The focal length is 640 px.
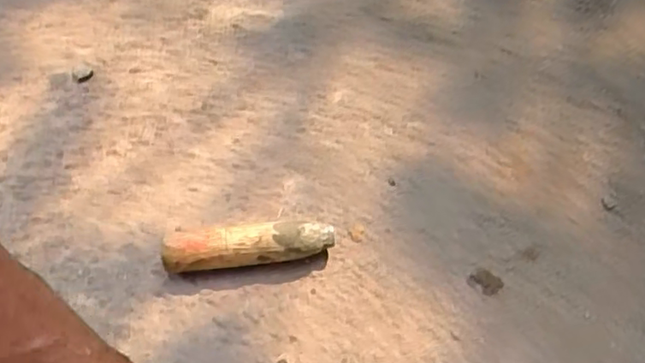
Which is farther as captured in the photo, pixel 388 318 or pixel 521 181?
pixel 521 181

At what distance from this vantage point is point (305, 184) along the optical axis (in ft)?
1.946

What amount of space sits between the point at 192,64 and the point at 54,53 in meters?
0.150

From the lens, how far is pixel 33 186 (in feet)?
1.917

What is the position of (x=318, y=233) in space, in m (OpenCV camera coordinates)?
(-0.003, 0.042, 0.526)

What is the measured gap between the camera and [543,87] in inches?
26.65

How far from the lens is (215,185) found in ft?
1.933

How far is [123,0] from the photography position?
73.5 centimetres

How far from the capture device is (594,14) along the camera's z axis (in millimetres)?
747

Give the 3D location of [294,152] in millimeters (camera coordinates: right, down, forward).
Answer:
(-27, -27, 614)

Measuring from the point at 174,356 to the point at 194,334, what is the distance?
24 mm

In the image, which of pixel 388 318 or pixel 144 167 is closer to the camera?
pixel 388 318

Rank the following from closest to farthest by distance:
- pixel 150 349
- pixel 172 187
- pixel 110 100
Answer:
pixel 150 349, pixel 172 187, pixel 110 100

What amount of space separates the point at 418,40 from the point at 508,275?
296 mm

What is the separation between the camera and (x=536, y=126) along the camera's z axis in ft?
2.126

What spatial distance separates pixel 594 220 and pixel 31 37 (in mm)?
612

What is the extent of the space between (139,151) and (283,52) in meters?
0.190

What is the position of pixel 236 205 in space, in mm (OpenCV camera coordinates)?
(-77, 22, 577)

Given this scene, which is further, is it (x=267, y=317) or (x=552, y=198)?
(x=552, y=198)

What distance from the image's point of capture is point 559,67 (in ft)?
2.276

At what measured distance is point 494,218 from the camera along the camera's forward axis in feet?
1.898

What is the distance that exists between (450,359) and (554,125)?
280 mm

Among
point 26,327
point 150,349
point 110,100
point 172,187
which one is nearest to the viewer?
point 26,327
